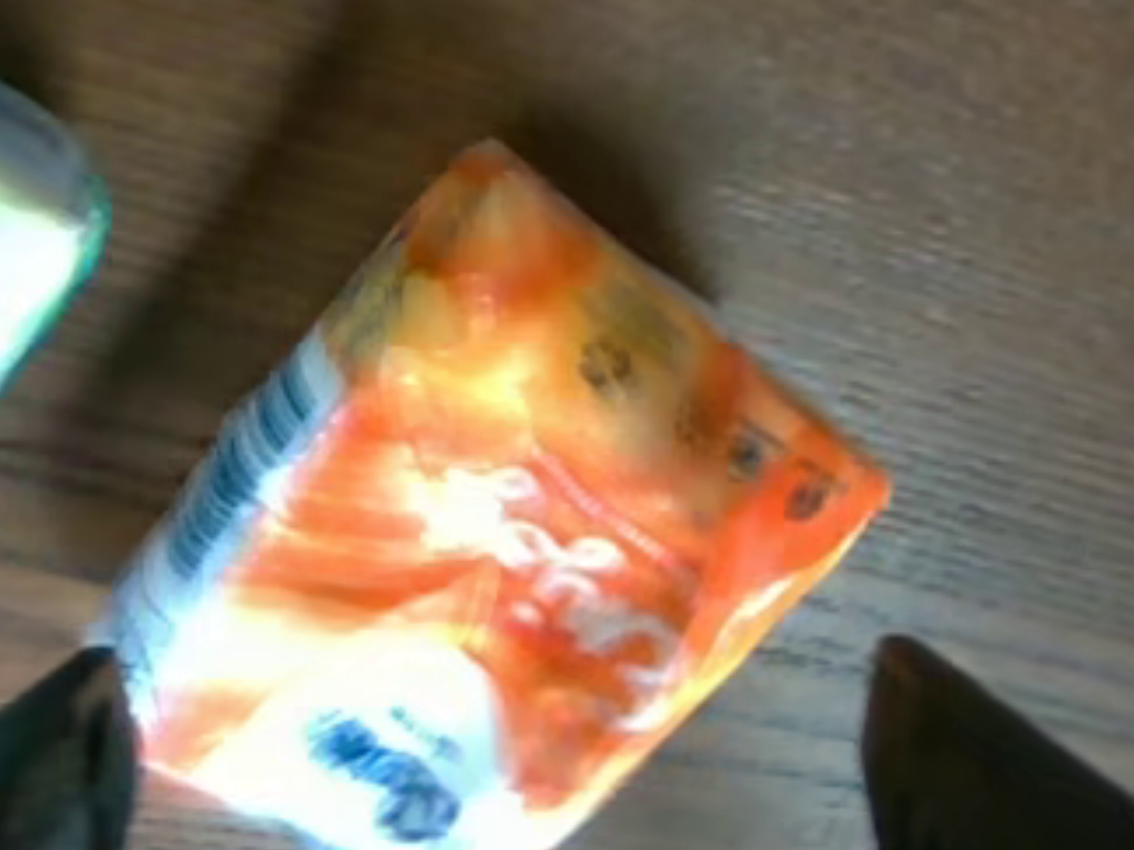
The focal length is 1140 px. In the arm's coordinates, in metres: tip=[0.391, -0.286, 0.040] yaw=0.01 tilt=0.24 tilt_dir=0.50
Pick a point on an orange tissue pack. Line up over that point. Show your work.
Orange tissue pack: pixel (498, 529)
Where the gripper would land: (459, 589)
Gap right in the image ≈ 0.004 m
Gap up in the image ≈ 0.006 m
Image right, in the arm's axes = (cos(yaw), sin(yaw)) = (cos(0.01), sin(0.01)) = (1.000, 0.010)
Image up, in the arm's axes = (-sin(yaw), cos(yaw)) = (-0.010, 1.000)
Move = gap right × image right + gap up × image up = 0.004 × (1.000, 0.010) + 0.006 × (-0.010, 1.000) = (0.004, 0.006) m
Goal = tip + move = (0.391, -0.286) + (0.004, 0.006) = (0.395, -0.280) m
Distance to move = √(0.004² + 0.006²) = 0.007 m
Lined up before moving (within 0.02 m)? 0.007 < 0.02, so yes
